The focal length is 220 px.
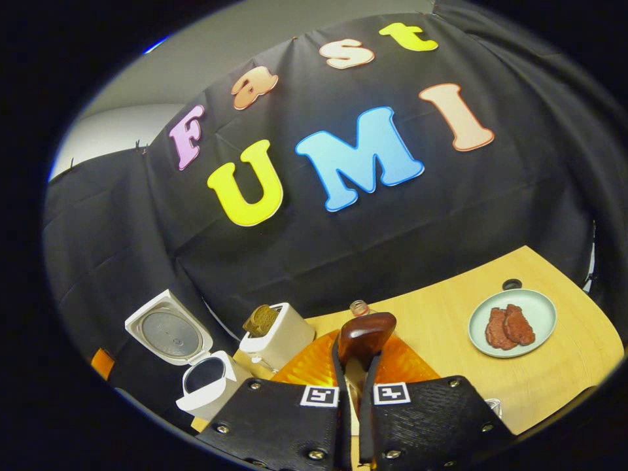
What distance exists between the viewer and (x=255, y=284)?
0.89 m

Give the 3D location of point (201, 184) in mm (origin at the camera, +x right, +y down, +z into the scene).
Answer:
(-516, -253, 834)

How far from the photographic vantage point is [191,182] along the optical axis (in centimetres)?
84.5

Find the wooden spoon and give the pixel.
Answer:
(363,335)

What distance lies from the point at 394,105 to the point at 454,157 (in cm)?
27.8

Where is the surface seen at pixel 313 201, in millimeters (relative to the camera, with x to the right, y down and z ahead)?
(-3, -131, 711)

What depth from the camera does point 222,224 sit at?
0.84m

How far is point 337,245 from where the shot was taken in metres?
0.73

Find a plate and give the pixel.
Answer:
(541, 311)

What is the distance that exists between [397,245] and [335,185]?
30.5 centimetres

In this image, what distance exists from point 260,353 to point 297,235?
0.47 meters

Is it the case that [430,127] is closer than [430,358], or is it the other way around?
[430,358]

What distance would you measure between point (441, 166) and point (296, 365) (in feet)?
2.22

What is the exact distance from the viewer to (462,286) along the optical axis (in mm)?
476

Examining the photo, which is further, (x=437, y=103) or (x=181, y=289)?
(x=181, y=289)

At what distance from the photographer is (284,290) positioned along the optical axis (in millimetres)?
850

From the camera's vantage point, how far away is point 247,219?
80.3cm

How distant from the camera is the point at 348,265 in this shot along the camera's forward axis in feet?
2.41

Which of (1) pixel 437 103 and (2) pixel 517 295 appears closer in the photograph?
(2) pixel 517 295
